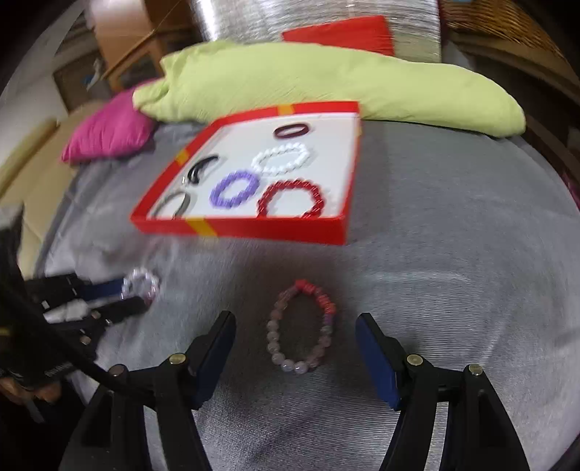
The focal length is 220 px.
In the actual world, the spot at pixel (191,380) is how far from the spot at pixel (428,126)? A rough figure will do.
42cm
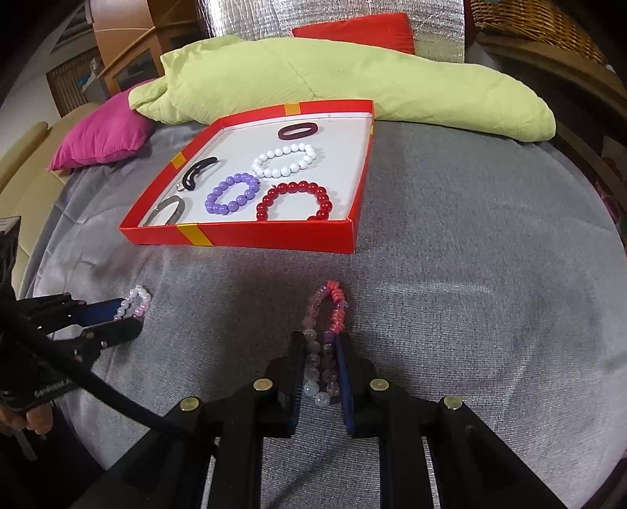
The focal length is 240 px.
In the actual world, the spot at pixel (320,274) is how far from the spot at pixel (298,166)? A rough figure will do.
12cm
